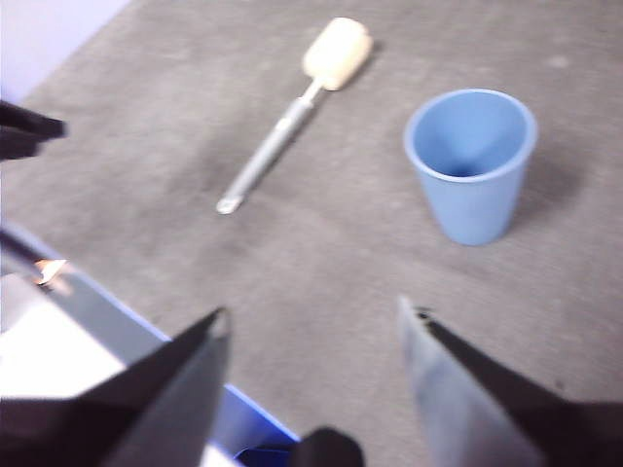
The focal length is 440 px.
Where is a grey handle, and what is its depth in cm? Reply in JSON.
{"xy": [293, 119], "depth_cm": 51.0}
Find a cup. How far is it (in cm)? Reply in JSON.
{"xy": [470, 138], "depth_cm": 34.4}
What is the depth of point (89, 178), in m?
0.583
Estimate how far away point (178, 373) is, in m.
0.089
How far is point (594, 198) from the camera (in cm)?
36.3
